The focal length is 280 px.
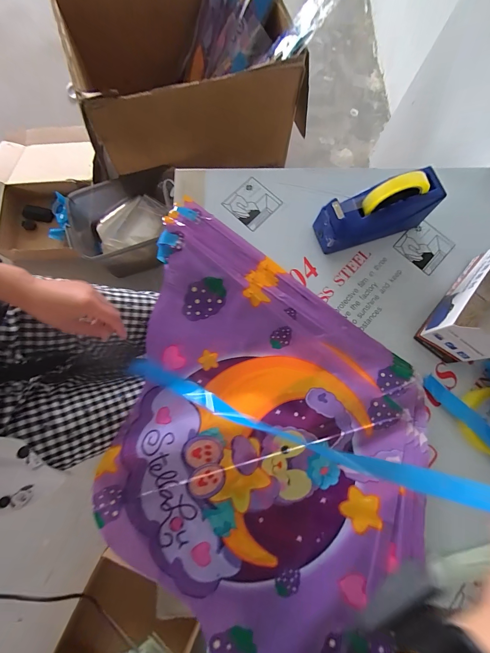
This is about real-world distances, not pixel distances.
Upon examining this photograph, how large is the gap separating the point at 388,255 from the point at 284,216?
22.4 centimetres

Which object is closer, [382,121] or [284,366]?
[284,366]

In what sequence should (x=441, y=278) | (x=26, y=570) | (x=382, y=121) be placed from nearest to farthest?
(x=441, y=278)
(x=26, y=570)
(x=382, y=121)

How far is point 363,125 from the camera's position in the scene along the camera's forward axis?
47.03 inches

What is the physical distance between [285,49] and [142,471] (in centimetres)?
113.6

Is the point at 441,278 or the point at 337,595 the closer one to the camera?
the point at 337,595

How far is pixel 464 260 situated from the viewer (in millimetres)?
550

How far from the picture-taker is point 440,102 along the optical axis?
1053 mm

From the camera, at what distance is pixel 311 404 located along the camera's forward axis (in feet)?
1.57

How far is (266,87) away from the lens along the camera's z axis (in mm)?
734

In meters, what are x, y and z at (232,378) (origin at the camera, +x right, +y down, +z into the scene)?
(-0.023, 0.093, 0.500)

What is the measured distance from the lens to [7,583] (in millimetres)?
679

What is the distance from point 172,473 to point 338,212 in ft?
1.67

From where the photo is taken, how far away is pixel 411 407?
47.6 centimetres

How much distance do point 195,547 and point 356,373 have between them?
384mm

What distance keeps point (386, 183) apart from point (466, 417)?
1.364 feet

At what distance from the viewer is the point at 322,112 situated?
1.24 meters

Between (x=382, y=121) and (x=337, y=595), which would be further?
(x=382, y=121)

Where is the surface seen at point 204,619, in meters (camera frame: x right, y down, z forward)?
(-0.060, 0.440, 0.421)

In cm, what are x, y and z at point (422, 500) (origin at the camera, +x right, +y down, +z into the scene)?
(26.8, 26.4, 42.5)

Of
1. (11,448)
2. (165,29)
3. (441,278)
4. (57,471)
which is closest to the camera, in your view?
(11,448)

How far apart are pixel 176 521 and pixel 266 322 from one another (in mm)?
358

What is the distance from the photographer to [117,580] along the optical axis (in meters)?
0.74
